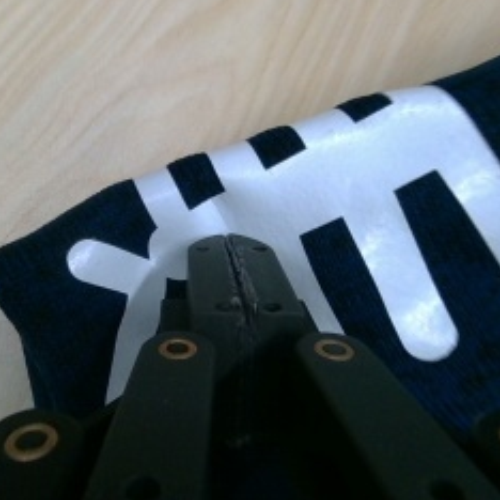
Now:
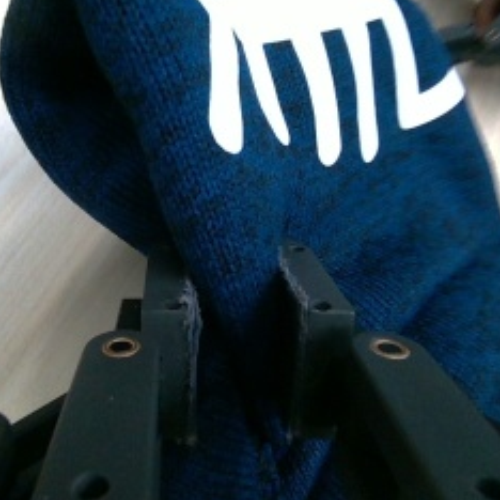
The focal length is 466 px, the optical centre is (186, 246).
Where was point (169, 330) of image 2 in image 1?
on the gripper
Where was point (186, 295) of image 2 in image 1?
on the gripper
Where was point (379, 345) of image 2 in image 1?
on the gripper
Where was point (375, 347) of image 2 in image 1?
on the gripper
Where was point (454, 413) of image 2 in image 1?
on the gripper
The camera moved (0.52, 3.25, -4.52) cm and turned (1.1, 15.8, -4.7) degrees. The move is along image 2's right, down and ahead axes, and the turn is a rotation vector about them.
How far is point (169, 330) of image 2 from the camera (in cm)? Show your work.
In image 1: it moves with the camera, so can't triangulate
Depth ≈ 7.8 cm
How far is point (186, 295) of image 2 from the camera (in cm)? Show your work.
In image 1: it moves with the camera, so can't triangulate
Depth ≈ 8.3 cm
